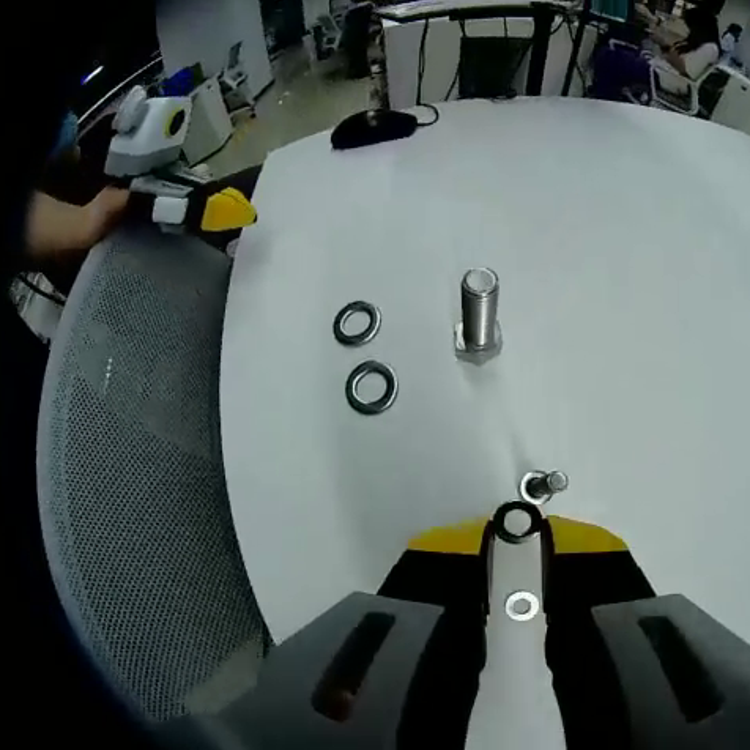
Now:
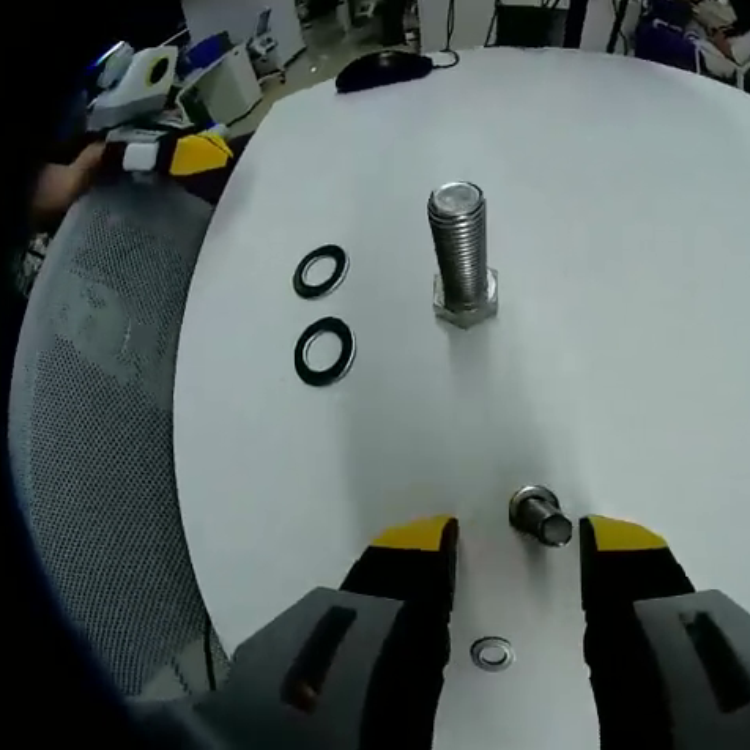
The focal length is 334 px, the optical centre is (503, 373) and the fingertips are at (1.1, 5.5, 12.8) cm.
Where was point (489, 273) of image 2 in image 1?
[493, 322]
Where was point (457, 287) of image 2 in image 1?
[476, 336]
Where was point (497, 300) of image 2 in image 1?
[501, 340]
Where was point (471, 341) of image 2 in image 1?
[484, 374]
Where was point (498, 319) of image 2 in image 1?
[502, 353]
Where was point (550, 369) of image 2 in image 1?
[542, 389]
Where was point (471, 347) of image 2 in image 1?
[485, 379]
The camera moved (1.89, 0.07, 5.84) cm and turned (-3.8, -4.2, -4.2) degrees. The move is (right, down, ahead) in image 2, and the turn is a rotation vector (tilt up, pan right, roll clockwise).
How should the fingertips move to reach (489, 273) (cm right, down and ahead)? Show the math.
In image 1: (493, 322)
Lens distortion: small
With the camera's turn undone = (493, 322) rotated by (3.8, 4.2, 4.2) degrees = (522, 299)
Shift in x = 522 − 489 = 33 px
Pixels from centre = 522 − 503 = 19 px
Depth = (focal length × move right − pixels from centre × move ahead) ÷ shift = (334 × 1.89 − 19 × 5.84) ÷ 33 = (631.26 − 110.96) ÷ 33 = 520.3 ÷ 33 = 15.8 cm
Right of the camera ≈ -0.7 cm
Down from the camera ≈ -4.9 cm
Offset = (right, down, depth) − fingertips = (-0.7, -4.9, 15.8) − (1.1, 5.5, 12.8) = (-1.8, -10.4, 3.0) cm
Between the fingers? no
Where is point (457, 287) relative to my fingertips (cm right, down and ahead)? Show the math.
In image 1: (476, 336)
Lens distortion: small
With the camera's turn undone = (476, 336) rotated by (3.8, 4.2, 4.2) degrees = (504, 313)
Shift in x = 504 − 457 = 47 px
Pixels from centre = 504 − 503 = 1 px
Depth = (focal length × move right − pixels from centre × move ahead) ÷ shift = (334 × 1.89 − 1 × 5.84) ÷ 47 = (631.26 − 5.84) ÷ 47 = 625.42 ÷ 47 = 13.3 cm
Right of the camera = (x − centre x) × depth ÷ focal length = (457 − 503) × 13.3 ÷ 334 = -1.8 cm
Down from the camera = (y − centre y) × depth ÷ focal length = (287 − 373) × 13.3 ÷ 334 = -3.4 cm
Offset = (right, down, depth) − fingertips = (-1.8, -3.4, 13.3) − (1.1, 5.5, 12.8) = (-2.9, -8.9, 0.5) cm
Between the fingers? no
